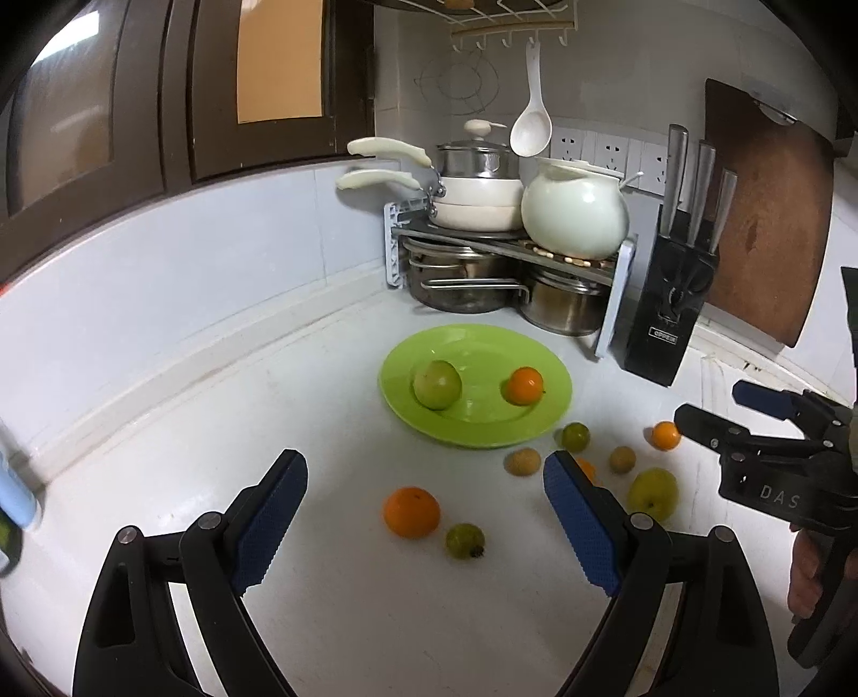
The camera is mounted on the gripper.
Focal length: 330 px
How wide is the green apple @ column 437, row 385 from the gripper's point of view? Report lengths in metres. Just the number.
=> 0.05
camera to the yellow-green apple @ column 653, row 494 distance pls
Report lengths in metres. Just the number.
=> 0.21
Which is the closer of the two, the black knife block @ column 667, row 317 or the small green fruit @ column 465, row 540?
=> small green fruit
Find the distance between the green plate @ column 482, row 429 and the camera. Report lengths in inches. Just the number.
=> 12
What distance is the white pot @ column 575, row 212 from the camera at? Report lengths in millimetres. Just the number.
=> 343
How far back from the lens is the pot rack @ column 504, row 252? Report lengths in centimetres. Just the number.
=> 43
